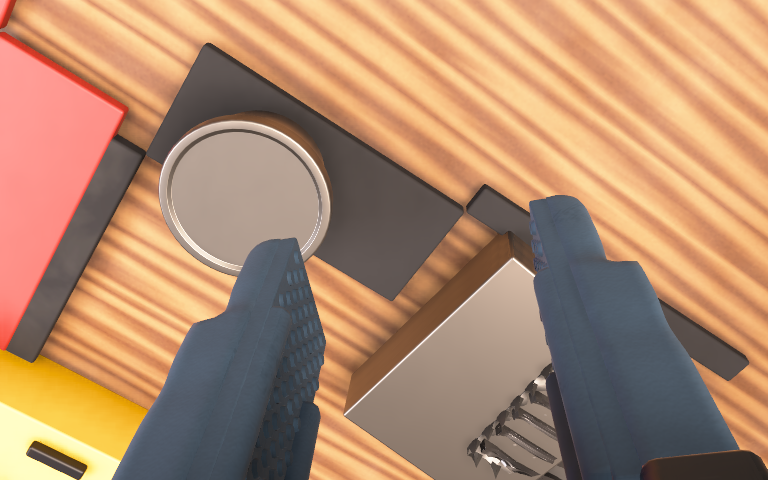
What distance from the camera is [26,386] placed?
0.488 metres

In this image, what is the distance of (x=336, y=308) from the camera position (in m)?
0.482

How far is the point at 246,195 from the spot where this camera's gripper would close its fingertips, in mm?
246

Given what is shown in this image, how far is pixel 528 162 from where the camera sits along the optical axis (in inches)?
16.76

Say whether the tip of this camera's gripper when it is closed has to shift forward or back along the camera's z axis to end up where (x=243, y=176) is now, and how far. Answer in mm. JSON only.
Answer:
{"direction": "forward", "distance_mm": 224}

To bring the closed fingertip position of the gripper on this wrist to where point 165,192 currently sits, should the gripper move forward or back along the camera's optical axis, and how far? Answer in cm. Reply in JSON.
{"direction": "forward", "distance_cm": 22.9}

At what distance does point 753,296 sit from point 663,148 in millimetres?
124

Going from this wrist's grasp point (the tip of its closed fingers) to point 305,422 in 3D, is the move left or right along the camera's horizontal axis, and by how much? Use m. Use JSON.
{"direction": "left", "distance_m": 0.023}

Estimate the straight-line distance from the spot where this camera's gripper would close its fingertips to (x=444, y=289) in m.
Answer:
0.311

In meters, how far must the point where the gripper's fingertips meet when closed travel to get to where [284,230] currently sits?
0.246

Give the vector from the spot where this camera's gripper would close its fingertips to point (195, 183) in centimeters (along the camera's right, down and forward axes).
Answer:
(-10.9, -3.8, 22.8)

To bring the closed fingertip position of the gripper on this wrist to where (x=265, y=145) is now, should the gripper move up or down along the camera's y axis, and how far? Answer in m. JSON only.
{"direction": "up", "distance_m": 0.057}

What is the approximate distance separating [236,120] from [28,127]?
5.77 inches

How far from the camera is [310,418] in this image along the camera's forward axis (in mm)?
132

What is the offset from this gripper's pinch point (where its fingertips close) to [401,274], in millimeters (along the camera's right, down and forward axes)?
(3, 15, 302)

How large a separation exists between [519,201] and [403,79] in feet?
0.341

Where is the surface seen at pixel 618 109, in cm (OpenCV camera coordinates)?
(13.4, -7.5, 40.8)

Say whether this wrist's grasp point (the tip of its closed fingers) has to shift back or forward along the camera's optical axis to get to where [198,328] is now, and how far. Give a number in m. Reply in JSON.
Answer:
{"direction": "back", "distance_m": 0.031}

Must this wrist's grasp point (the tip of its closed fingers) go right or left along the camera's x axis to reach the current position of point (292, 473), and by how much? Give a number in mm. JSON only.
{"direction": "left", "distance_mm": 23}

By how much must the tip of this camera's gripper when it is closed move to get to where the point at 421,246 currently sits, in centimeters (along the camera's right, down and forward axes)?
(1.5, -0.4, 29.2)
